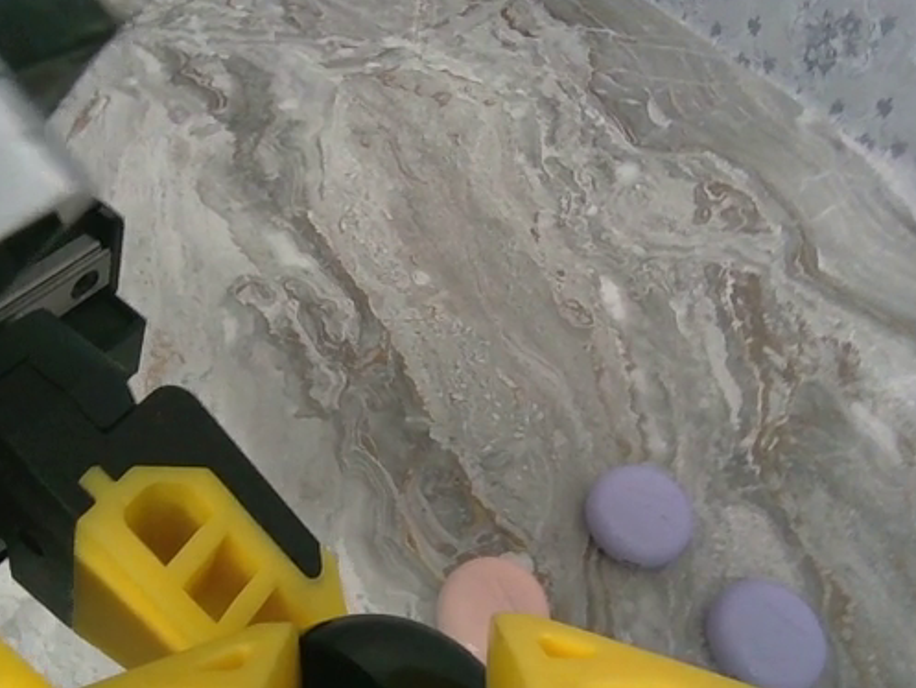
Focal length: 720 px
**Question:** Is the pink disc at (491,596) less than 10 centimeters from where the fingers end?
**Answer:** Nope.

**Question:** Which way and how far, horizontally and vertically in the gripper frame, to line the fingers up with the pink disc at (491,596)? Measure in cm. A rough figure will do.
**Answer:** right 4, then down 15

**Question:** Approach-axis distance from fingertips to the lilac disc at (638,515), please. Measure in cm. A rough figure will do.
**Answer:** 21

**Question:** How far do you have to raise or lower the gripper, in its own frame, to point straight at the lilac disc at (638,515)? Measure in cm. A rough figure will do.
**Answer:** down 13

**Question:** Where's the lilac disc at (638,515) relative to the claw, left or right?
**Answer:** right

